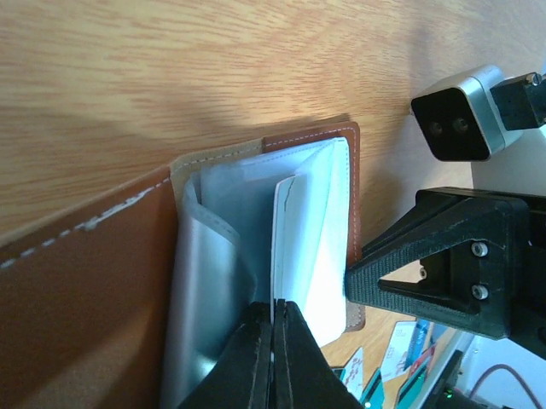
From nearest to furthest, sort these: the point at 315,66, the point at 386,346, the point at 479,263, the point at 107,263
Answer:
1. the point at 107,263
2. the point at 315,66
3. the point at 479,263
4. the point at 386,346

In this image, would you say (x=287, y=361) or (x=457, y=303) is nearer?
(x=287, y=361)

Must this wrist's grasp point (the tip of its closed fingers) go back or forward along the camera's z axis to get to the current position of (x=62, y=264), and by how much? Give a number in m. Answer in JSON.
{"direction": "back", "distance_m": 0.019}

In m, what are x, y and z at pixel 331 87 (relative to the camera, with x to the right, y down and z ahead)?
(0.025, -0.046, 0.134)

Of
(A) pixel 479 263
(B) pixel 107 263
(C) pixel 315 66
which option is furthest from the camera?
(A) pixel 479 263

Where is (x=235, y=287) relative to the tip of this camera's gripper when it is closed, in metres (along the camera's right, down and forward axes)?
(-0.011, -0.009, 0.002)

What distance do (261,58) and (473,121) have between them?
0.372 ft

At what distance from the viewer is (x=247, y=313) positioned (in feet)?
0.27

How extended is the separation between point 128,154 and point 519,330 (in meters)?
0.18

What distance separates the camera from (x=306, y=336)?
0.233 feet

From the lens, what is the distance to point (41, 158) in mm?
69

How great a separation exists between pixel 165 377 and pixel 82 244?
0.05 meters

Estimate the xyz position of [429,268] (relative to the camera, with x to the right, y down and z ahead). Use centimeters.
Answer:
(9.0, 3.8, 18.7)

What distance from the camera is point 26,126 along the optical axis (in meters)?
0.07

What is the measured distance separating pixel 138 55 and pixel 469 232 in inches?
5.87

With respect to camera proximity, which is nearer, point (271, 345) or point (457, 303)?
point (271, 345)

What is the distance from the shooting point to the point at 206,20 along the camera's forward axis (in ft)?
0.29

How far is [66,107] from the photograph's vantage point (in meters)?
0.07

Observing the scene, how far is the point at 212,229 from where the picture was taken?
0.298ft

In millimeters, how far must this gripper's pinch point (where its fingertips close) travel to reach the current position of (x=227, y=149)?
53

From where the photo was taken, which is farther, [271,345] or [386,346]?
[386,346]

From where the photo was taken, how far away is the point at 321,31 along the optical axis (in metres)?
0.12

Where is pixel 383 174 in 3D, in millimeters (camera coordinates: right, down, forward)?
(64, -16, 188)

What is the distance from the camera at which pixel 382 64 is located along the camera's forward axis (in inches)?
6.25

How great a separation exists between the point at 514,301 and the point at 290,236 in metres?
0.12

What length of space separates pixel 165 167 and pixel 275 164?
0.04 metres

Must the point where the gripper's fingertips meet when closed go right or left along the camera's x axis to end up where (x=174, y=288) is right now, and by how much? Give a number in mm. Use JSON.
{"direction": "left", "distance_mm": 27}
